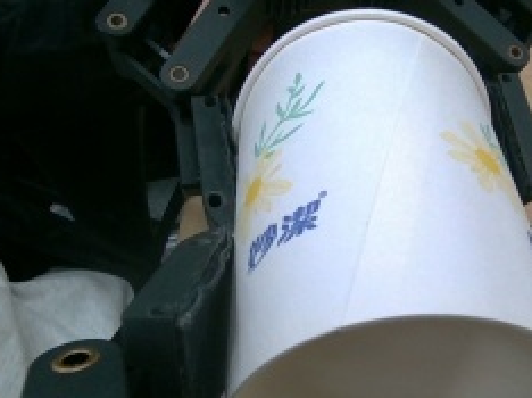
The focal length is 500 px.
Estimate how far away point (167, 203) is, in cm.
41.7
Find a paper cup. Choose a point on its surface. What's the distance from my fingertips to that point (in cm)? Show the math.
Where the fingertips would meet: pixel (376, 265), depth ~ 11.2 cm
Paper cup: pixel (410, 387), depth ~ 7.0 cm
Ahead = object depth - fingertip depth = 7.0 - 11.2 = -4.2 cm
Right of the fingertips ~ 0.1 cm
Down from the fingertips ~ 1.5 cm
Total distance = sqrt(ahead**2 + right**2 + down**2) = sqrt((-4.2)**2 + 0.1**2 + 1.5**2) = 4.5 cm
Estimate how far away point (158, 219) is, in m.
0.411
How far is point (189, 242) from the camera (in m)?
0.086
